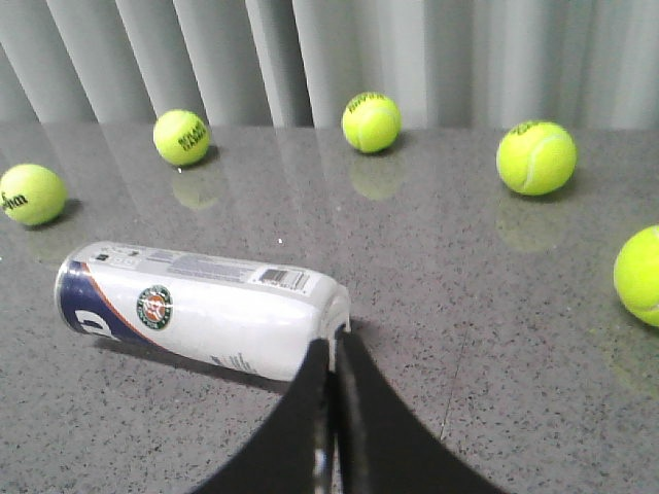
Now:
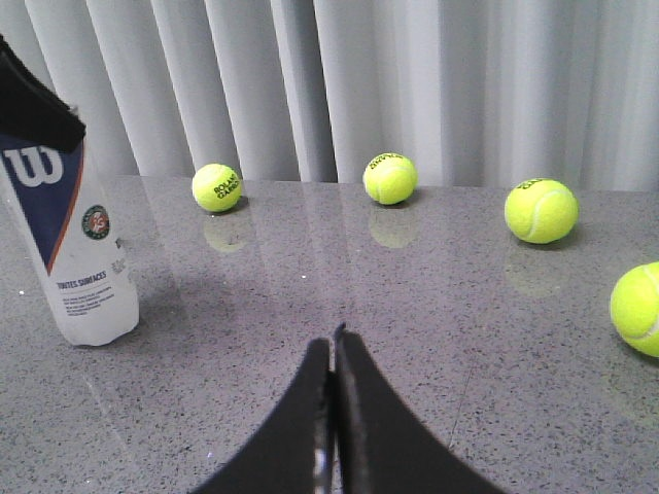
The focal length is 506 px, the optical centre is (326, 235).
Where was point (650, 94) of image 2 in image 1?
[656, 20]
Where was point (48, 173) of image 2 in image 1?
out of view
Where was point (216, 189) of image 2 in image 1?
[181, 141]
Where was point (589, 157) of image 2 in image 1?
[586, 92]
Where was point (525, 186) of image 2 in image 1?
[520, 131]
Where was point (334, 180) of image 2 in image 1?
[309, 124]
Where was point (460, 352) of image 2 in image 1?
[451, 327]
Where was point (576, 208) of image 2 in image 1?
[574, 155]
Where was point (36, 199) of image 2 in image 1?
out of view
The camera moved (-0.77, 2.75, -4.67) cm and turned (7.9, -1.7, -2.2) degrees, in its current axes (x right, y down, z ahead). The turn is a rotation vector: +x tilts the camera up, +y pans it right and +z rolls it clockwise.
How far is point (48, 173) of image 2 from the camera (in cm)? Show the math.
Same point in image 1: out of view, so can't triangulate
Depth by eye ≈ 39.2 cm
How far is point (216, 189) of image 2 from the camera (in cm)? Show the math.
Same point in image 1: (181, 141)
Lens distortion: small
With the camera's turn undone = (181, 141) rotated by (-7.9, 1.7, 2.2) degrees = (202, 207)
Shift in y = 207 - 189 = 18 px
Pixels from centre = 207 - 235 = -28 px
Depth = (focal length × move down - pixels from centre × move ahead) / shift = (506 × 2.75 - (-28) × (-4.67)) / 18 = (1391.5 - 130.76) / 18 = 1260.74 / 18 = 70.0 cm
